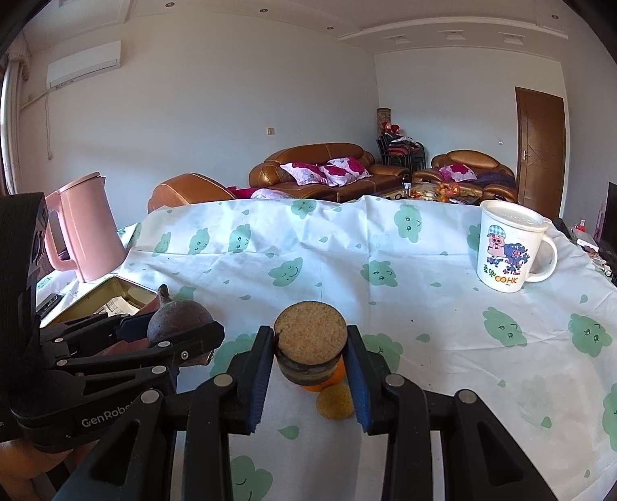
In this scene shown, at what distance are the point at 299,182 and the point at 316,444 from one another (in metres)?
2.490

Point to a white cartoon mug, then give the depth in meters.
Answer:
(509, 244), 0.215 meters

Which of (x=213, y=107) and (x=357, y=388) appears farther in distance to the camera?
(x=213, y=107)

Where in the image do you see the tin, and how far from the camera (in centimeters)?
[116,299], 28.5 centimeters

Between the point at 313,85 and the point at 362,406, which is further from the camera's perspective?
the point at 313,85

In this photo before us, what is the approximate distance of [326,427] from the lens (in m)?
0.136

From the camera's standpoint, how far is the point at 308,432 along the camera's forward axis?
0.134m

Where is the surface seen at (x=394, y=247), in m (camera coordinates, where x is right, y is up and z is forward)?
(0.130, 0.006, 0.362)

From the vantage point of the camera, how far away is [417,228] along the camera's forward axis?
0.357m

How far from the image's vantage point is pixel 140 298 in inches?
10.47

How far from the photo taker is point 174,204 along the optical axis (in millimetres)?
1330

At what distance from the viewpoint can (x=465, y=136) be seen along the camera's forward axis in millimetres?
3180

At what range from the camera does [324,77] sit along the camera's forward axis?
10.221 ft

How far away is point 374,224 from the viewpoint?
37.6cm

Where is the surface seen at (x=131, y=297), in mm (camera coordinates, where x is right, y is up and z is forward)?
(-250, -61, 282)

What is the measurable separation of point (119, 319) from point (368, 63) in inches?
204.44

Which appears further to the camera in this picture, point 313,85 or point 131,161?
point 313,85

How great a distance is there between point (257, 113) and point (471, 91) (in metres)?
3.383

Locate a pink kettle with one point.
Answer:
[82, 225]

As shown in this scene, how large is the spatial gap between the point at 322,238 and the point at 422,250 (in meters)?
0.158
